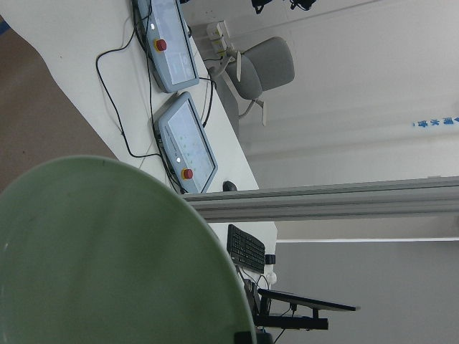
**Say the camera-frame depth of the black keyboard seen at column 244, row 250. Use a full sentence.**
The camera is separated from the black keyboard seen at column 244, row 250 by 1382 mm.

